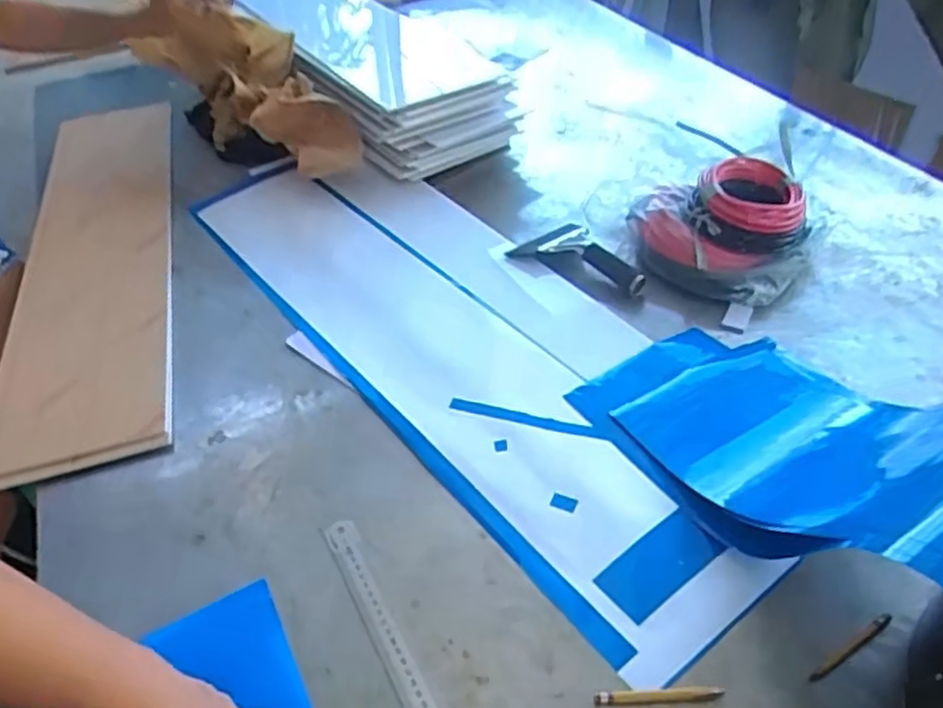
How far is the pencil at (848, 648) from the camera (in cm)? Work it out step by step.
Edges: (811, 682), (890, 614)
Actual size across the line of sight ≈ 8.2 cm
Size in pixels = sqrt((890 - 811)^2 + (682 - 614)^2) = 104 px
Focal length ≈ 740 px
Distance from the camera = focal length * actual size / size in pixels = 740 * 8.2 / 104 = 58.3 cm
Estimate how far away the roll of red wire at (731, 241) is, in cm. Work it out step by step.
Edges: (631, 229), (811, 230)
Actual size across the line of sight ≈ 23.1 cm
Size in pixels = sqrt((811 - 631)^2 + (230 - 229)^2) = 180 px
Distance from the camera = focal length * actual size / size in pixels = 740 * 23.1 / 180 = 95.0 cm
